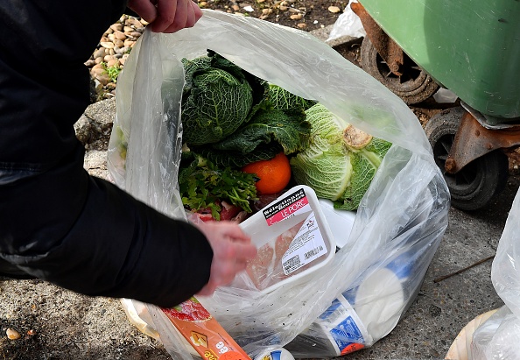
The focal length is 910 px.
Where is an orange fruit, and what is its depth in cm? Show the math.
Pixel: (270, 173)
Edge pixels: (242, 171), (290, 169)
Size in pixels = √((290 − 242)² + (171 − 169)²) = 48 px
Physical size ≈ 7.7 cm
Distance = focal length × physical size / size in pixels = 910 × 7.7 / 48 = 146.0 cm
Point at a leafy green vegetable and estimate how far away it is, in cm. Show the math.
Pixel: (338, 159)
Edge pixels: (314, 105), (357, 207)
Size in pixels = √((357 − 314)² + (207 − 105)²) = 111 px
Physical size ≈ 18.2 cm
Distance = focal length × physical size / size in pixels = 910 × 18.2 / 111 = 149.2 cm
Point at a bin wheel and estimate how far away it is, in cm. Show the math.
Pixel: (471, 174)
Edge pixels: (434, 116), (489, 201)
Size in pixels = √((489 − 434)² + (201 − 116)²) = 101 px
Physical size ≈ 18.4 cm
Distance = focal length × physical size / size in pixels = 910 × 18.4 / 101 = 165.8 cm
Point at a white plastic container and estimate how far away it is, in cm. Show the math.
Pixel: (288, 239)
Edge pixels: (262, 291), (313, 191)
Size in pixels = √((313 − 262)² + (291 − 191)²) = 112 px
Physical size ≈ 17.7 cm
Distance = focal length × physical size / size in pixels = 910 × 17.7 / 112 = 143.8 cm
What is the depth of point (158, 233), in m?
1.052
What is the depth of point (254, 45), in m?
1.379
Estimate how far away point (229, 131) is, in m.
1.464
